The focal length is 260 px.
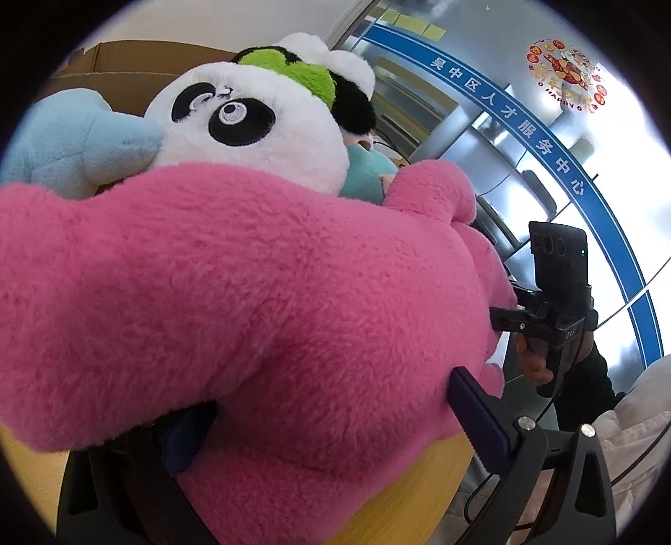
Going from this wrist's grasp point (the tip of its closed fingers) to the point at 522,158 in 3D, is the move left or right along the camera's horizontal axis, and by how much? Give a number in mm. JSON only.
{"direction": "right", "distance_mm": 537}

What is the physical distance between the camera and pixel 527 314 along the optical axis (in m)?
0.164

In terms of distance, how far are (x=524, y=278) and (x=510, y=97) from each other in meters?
0.563

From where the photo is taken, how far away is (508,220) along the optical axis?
64.0cm

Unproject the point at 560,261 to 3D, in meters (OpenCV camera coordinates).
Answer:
(0.203, -0.023, 0.173)

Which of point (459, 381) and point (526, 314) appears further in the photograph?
point (526, 314)

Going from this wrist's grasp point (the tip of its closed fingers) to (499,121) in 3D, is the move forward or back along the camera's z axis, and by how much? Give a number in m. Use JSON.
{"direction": "forward", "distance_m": 0.418}

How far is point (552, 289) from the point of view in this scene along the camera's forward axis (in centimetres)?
19.2

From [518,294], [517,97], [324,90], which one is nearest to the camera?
[324,90]

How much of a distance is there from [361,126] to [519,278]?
72.4 centimetres

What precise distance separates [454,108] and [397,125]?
223 mm

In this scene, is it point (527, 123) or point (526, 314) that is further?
point (527, 123)

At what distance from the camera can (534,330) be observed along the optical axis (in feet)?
0.513

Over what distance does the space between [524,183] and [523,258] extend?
22.3 cm

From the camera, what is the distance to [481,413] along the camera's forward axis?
0.242 ft

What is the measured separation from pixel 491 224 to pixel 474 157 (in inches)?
8.57

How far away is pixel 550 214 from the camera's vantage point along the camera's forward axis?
542mm

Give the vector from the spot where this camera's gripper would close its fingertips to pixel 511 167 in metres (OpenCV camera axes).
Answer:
(0.512, -0.385, 0.452)

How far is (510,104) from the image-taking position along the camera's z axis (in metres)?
0.499

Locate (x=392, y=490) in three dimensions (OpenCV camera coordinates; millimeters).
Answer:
(41, 155, 151)

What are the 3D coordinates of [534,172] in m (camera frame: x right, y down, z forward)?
(0.565, -0.330, 0.538)

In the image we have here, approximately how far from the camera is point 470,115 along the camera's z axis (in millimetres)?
603

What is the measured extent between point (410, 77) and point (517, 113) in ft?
1.307

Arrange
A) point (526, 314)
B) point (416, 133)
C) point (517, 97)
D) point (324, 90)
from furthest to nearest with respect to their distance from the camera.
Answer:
point (416, 133) > point (517, 97) > point (526, 314) > point (324, 90)

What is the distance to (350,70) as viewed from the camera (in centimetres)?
14.4

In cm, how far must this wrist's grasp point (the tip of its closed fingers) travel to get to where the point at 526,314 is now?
15.1

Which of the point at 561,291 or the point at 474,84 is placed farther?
the point at 474,84
